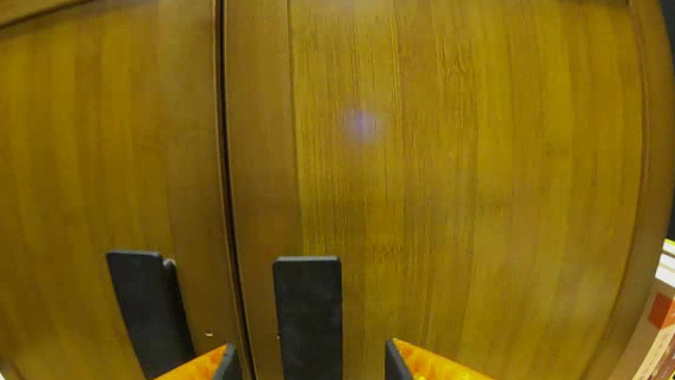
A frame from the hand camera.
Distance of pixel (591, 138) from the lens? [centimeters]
17.9 centimeters
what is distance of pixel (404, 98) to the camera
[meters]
0.172 meters
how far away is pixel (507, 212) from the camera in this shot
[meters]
0.188 meters
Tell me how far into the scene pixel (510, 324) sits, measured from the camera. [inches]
8.2 inches
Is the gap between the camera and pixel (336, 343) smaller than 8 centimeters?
no
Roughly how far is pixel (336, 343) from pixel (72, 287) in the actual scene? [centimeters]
17.4 centimeters
